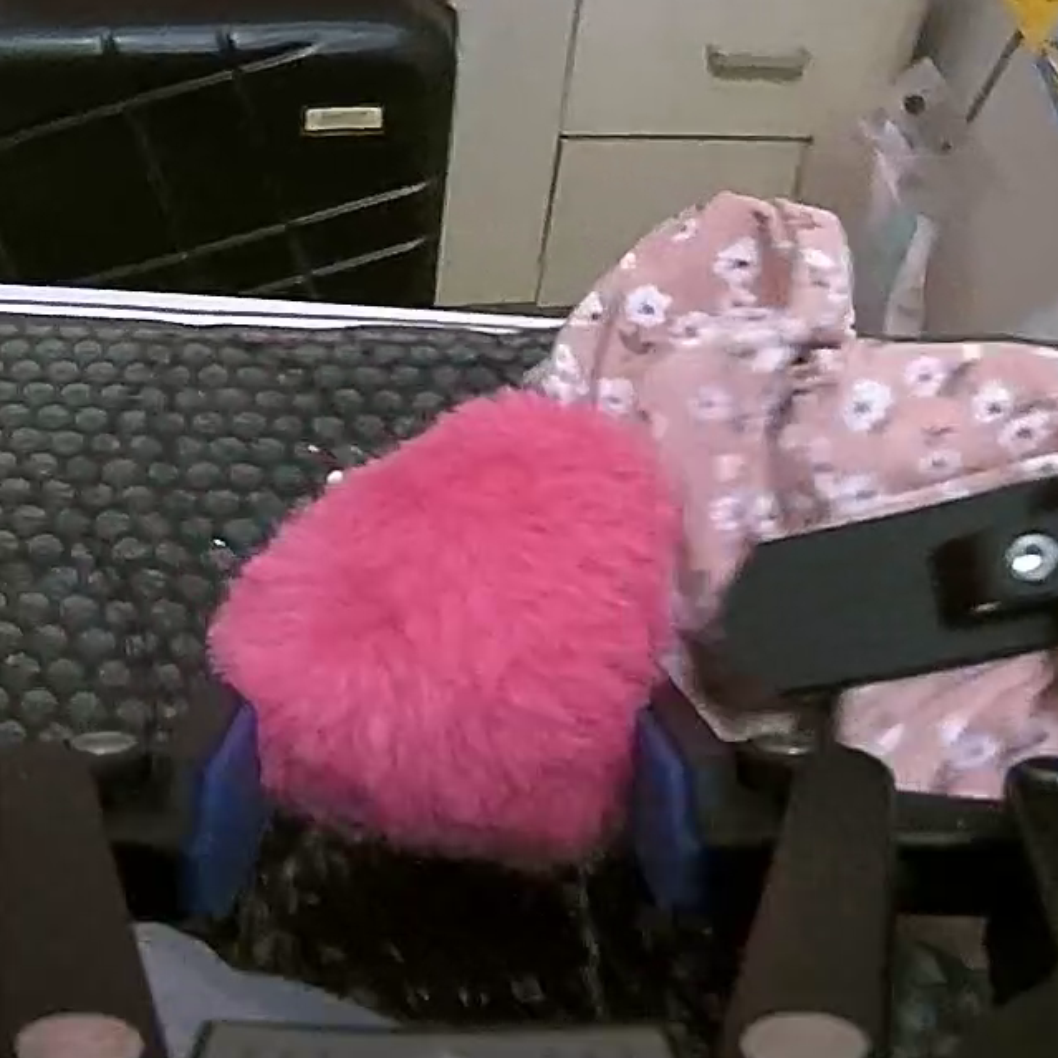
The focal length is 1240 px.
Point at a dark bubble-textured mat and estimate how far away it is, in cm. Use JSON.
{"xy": [19, 500], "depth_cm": 22.3}
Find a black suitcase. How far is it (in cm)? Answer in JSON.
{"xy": [184, 120], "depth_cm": 73.8}
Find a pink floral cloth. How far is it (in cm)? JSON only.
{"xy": [851, 408], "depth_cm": 14.4}
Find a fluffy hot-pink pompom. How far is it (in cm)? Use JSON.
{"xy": [442, 629], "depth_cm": 13.4}
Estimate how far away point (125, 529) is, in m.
0.221
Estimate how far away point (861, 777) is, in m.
0.097
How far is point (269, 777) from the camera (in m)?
0.136
